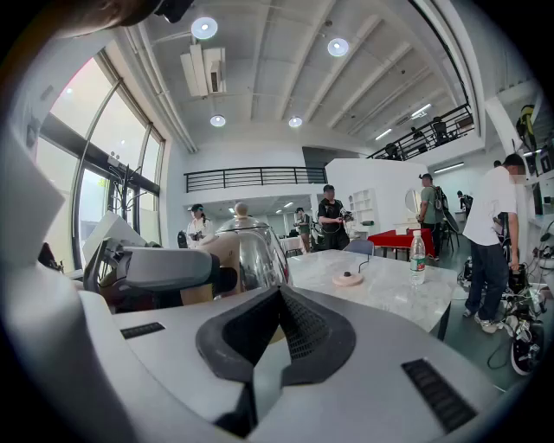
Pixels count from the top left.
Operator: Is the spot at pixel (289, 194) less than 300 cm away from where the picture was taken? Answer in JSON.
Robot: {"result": false}
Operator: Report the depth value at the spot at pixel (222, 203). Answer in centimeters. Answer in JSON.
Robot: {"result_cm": 487.6}
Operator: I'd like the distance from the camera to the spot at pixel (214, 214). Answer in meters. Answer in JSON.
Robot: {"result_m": 5.953}
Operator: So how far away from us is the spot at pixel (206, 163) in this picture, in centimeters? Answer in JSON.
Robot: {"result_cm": 456.8}
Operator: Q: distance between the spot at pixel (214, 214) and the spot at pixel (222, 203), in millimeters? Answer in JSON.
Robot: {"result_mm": 1440}
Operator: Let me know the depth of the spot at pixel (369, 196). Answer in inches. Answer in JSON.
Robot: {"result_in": 138.6}
